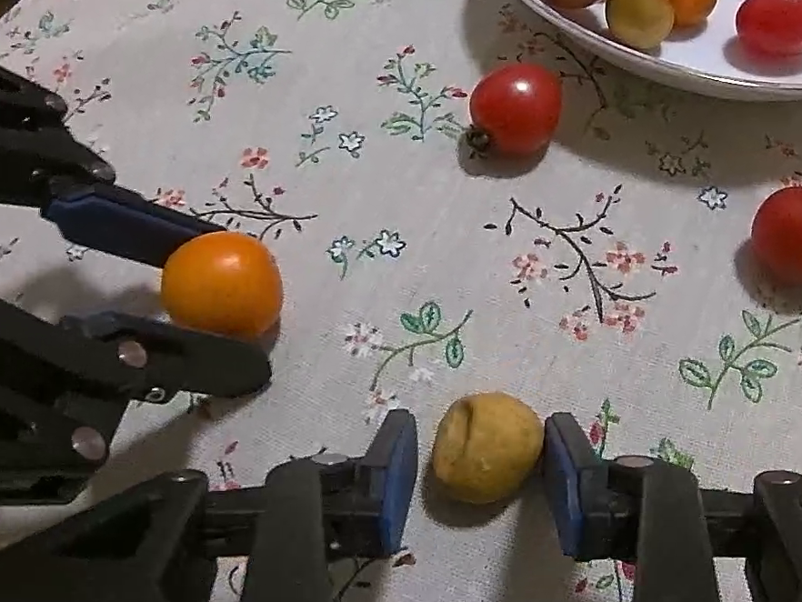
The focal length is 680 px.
**Knock the orange tomato at (222, 282) into the small tan fruit at (489, 437): which way does the small tan fruit at (489, 437) go on camera, right or left?
A. right
B. left**
A

**If the small tan fruit at (489, 437) were nudged slightly to the left from the camera's view, would the small tan fruit at (489, 437) and the orange tomato at (222, 282) end up further apart or closer together?
A. closer together
B. further apart**
A

